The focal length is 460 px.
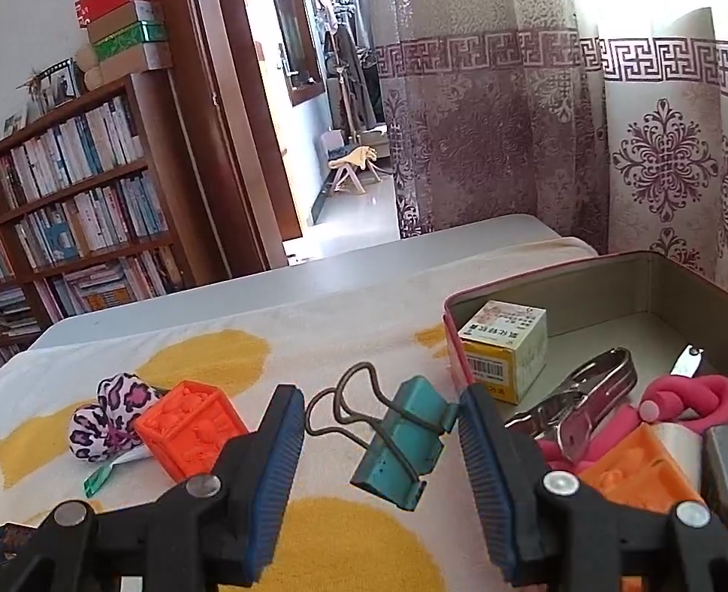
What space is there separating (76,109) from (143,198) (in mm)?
386

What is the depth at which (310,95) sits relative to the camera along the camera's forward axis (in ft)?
11.242

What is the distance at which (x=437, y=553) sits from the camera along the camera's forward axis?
0.202 m

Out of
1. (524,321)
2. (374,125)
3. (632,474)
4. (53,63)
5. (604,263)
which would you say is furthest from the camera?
(374,125)

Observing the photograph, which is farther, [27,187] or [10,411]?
[27,187]

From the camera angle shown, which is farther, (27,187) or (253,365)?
(27,187)

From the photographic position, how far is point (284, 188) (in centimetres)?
260.8

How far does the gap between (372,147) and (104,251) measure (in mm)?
2701

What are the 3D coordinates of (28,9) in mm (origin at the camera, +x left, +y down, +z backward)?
(1273, -1048, -1127)

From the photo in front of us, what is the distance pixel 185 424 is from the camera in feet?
0.837

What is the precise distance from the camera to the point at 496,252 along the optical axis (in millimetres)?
492

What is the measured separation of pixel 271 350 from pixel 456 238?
11.32 inches

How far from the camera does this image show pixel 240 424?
28.3cm

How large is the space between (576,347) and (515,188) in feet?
1.114

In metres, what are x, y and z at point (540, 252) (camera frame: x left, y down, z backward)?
(-0.192, -0.047, -0.477)

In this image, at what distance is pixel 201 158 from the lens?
1.422 meters

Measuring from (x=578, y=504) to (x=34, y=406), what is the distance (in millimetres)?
536

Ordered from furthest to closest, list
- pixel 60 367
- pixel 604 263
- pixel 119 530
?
pixel 60 367 → pixel 604 263 → pixel 119 530

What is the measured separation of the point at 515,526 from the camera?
70 mm

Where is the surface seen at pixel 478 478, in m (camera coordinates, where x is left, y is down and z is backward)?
(-0.025, 0.040, -0.094)

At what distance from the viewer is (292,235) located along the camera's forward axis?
2.760 metres

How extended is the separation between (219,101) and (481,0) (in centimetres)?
112.3

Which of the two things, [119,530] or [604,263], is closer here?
[119,530]
